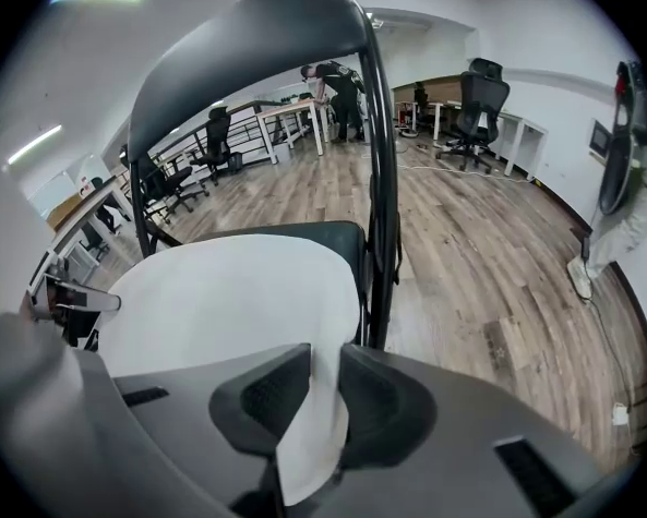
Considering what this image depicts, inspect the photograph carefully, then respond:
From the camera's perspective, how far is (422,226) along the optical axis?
0.82m

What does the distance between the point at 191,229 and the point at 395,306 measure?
5.613 ft

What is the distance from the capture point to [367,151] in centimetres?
196.6

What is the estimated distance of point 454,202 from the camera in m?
0.94

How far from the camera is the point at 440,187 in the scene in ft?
3.59

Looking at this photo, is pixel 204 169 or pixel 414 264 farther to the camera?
pixel 204 169

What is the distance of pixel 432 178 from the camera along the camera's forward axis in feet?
3.98

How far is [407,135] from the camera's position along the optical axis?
2.51m

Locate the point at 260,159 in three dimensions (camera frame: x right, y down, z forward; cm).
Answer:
(-105.7, -167.5, 244.5)

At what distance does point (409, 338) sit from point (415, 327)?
1.74 inches

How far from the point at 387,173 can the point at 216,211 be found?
1736mm

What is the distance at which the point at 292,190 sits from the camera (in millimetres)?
1364

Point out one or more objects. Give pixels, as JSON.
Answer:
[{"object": "cushion", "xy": [223, 302]}]

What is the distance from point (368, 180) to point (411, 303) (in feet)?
3.63

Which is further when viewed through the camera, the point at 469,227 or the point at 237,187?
the point at 237,187

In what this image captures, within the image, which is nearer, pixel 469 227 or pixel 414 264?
pixel 414 264

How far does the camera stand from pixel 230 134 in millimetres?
2621

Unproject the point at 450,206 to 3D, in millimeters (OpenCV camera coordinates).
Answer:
(833, -351, 910)
